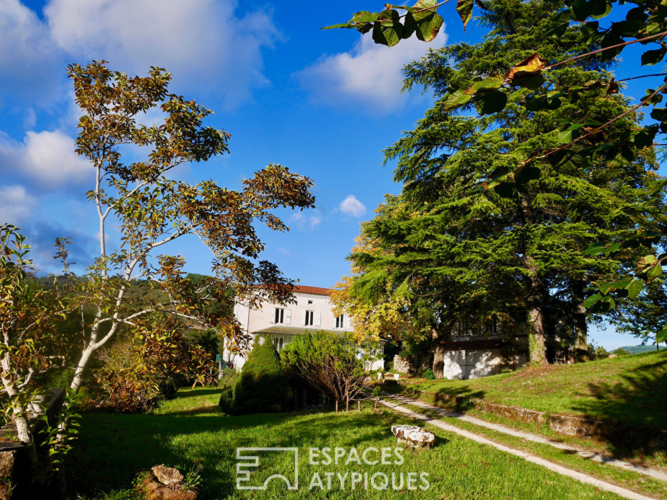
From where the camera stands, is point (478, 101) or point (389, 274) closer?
point (478, 101)

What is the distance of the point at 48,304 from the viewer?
19.4 ft

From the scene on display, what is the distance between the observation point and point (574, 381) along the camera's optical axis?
13.9 metres

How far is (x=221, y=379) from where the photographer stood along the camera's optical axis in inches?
926

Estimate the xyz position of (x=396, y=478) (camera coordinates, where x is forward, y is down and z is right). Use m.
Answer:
(6.71, 3.94, 1.08)

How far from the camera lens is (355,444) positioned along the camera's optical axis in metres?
8.74

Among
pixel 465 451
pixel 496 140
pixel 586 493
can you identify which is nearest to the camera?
pixel 586 493

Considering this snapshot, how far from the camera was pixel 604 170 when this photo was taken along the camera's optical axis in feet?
56.6

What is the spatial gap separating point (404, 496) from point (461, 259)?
34.2ft

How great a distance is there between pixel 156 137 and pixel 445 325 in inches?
826

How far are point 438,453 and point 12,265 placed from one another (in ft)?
27.4

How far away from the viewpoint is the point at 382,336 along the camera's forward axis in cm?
2792

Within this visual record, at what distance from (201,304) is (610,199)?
1504cm

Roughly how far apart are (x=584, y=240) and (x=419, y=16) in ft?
55.1

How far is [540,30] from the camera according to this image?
1621 cm

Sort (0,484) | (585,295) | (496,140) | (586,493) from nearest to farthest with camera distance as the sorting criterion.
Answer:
(0,484)
(586,493)
(496,140)
(585,295)

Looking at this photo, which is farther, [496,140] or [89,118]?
[496,140]

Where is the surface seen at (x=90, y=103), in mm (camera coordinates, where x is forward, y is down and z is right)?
(6926, -2609, -4333)

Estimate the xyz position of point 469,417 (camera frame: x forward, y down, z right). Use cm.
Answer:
(1397, 600, 487)

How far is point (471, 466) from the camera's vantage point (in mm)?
7591

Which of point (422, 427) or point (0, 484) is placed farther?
point (422, 427)

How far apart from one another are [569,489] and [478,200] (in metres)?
11.1

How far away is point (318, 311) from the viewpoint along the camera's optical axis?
40.9 meters
